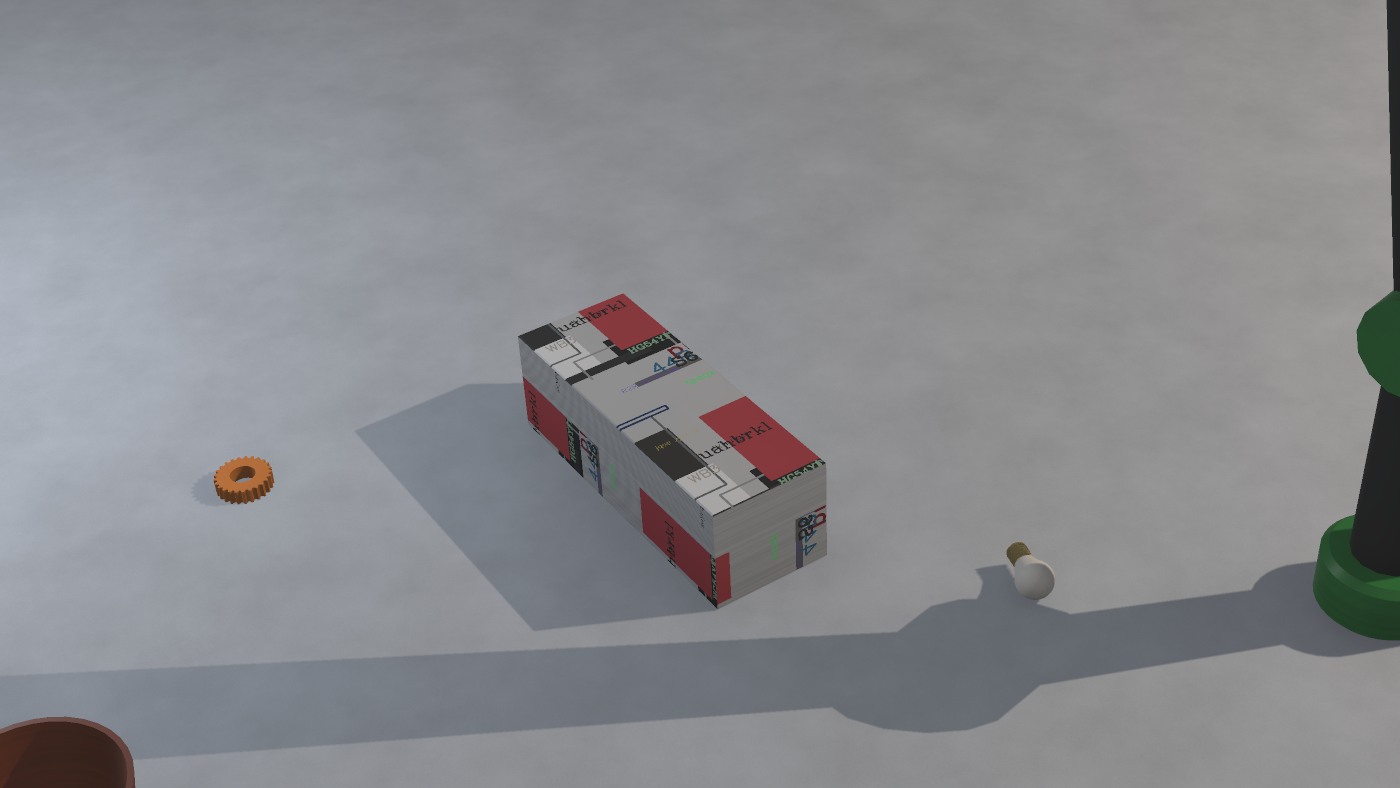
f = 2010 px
**Question:** What's the camera's distance to the gear located at 245,488?
(A) 26 cm (B) 249 cm (C) 117 cm (D) 55 cm
**Answer:** (C)

**Question:** The bulb located at 1030,573 is how far from the camera?
(A) 107 cm (B) 189 cm
**Answer:** (A)

**Question:** Give me the direct distance from the box located at 675,449 to the gear located at 245,488.
(A) 10 cm (B) 43 cm (C) 26 cm (D) 16 cm
**Answer:** (C)

**Question:** Camera-to-box located at 675,449 range?
(A) 153 cm (B) 77 cm (C) 109 cm
**Answer:** (C)

**Question:** For the spot at 1393,565 and the spot at 166,383, which is farther from the camera?
(A) the spot at 166,383 (B) the spot at 1393,565
**Answer:** (A)

**Question:** So how far away from us is the spot at 113,776 in this picture?
(A) 64 cm (B) 93 cm
**Answer:** (B)

